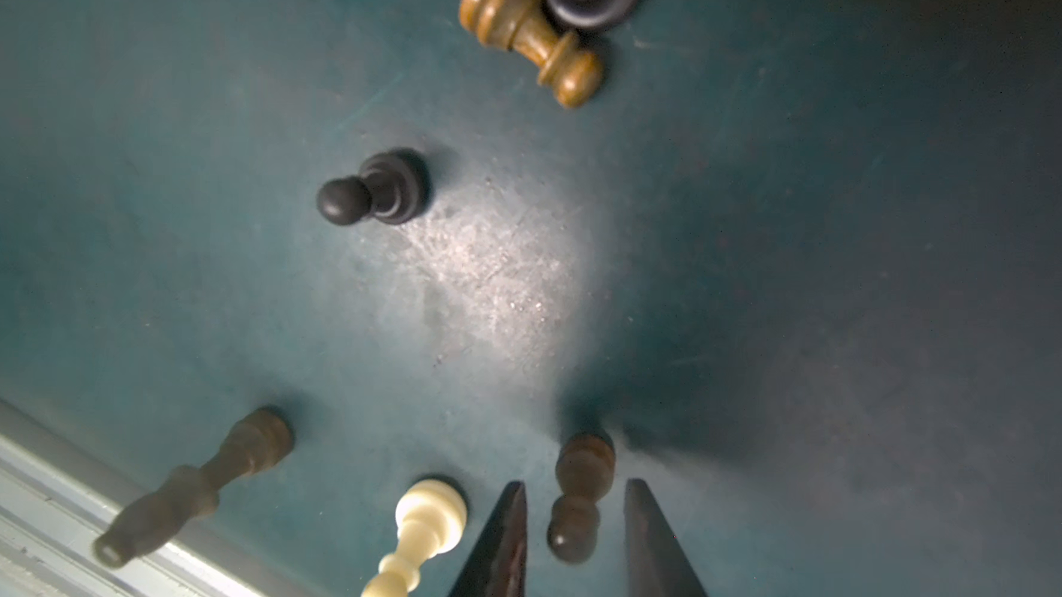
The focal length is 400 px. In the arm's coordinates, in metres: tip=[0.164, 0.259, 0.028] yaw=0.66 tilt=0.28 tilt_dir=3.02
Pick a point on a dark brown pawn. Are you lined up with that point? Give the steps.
Dark brown pawn: pixel (578, 504)
Spot straight below the gripper: (563, 509)
Gap right in the picture: about 0.003 m
Gap up in the picture: about -0.001 m
Picture right, in the arm's axes = (cos(yaw), sin(yaw)) = (cos(0.66), sin(0.66)) = (0.790, 0.613)
Picture up, in the arm's axes = (-sin(yaw), cos(yaw)) = (-0.613, 0.790)
Move = gap right * picture right + gap up * picture up = 0.003 * (0.790, 0.613) + (-0.001) * (-0.613, 0.790) = (0.003, 0.001) m
Goal = tip + move = (0.164, 0.259) + (0.003, 0.001) = (0.167, 0.260) m
Length of the move = sqrt(0.003^2 + 0.001^2) = 0.003 m
Lined up (within 0.02 m)? 0.003 < 0.02, so yes
